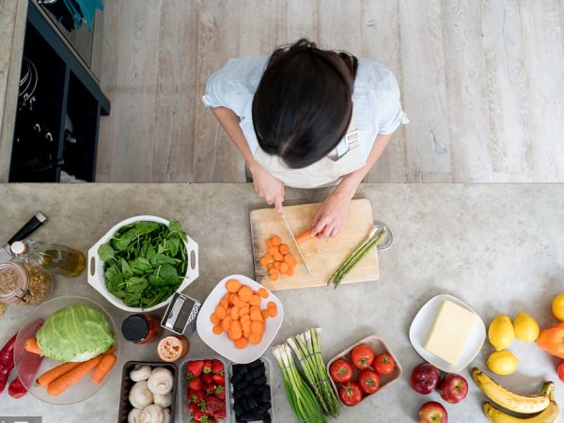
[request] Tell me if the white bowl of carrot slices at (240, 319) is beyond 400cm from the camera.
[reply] no
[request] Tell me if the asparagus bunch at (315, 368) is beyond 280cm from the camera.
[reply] no
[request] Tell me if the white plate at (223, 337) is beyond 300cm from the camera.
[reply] no
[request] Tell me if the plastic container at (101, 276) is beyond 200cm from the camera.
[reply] no
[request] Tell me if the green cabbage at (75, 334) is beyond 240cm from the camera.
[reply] no
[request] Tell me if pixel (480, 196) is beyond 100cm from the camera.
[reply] yes
